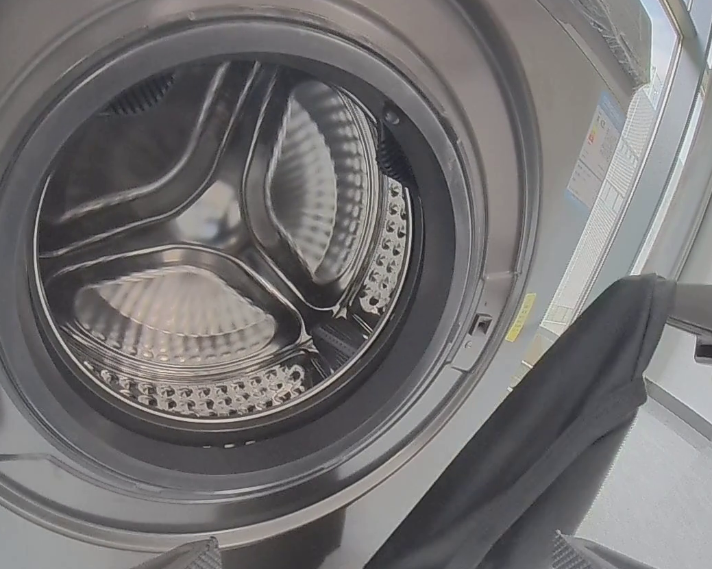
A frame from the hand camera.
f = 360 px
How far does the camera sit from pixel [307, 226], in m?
Estimated at 0.542 m.
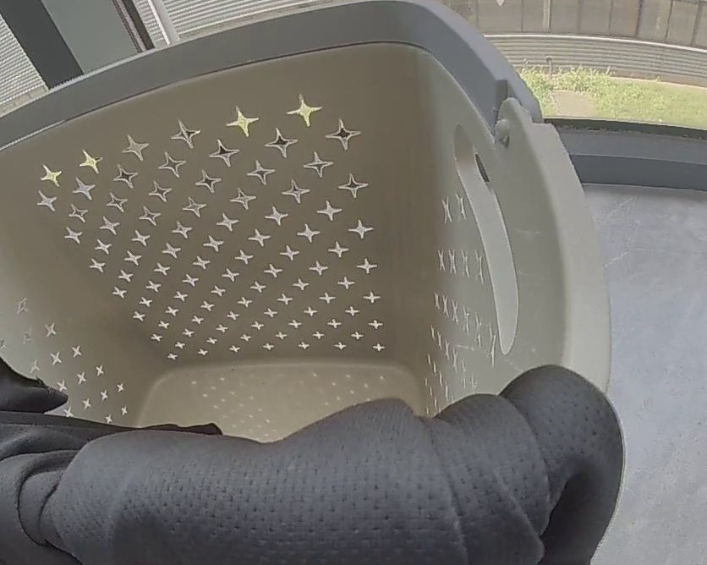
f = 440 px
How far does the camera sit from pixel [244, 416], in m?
Estimated at 0.467 m.
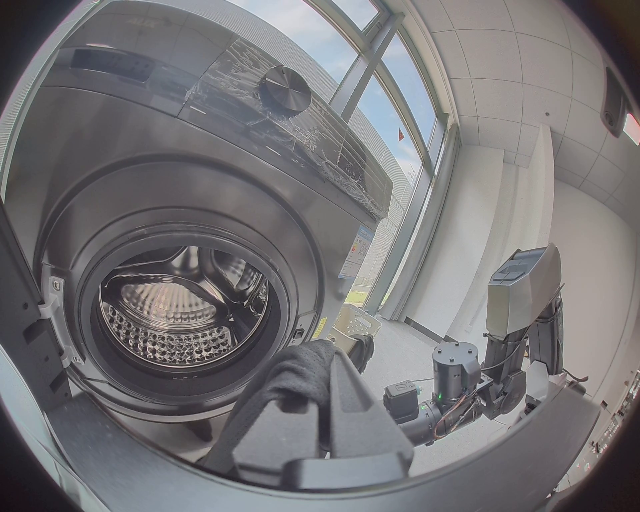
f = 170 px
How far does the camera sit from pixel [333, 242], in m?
Estimated at 0.300 m.
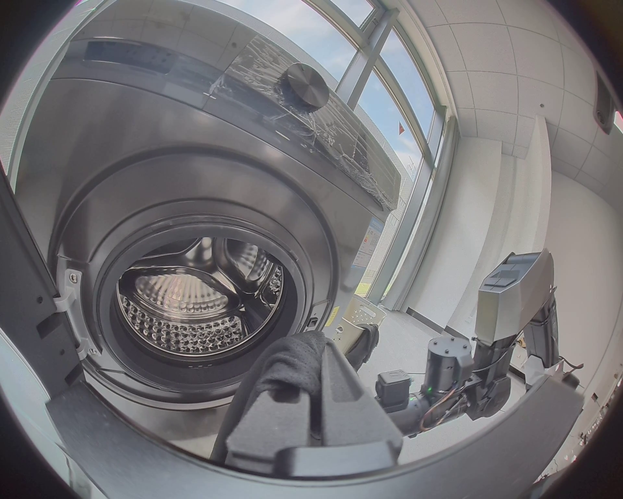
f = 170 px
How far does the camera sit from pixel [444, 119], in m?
Estimated at 1.506 m.
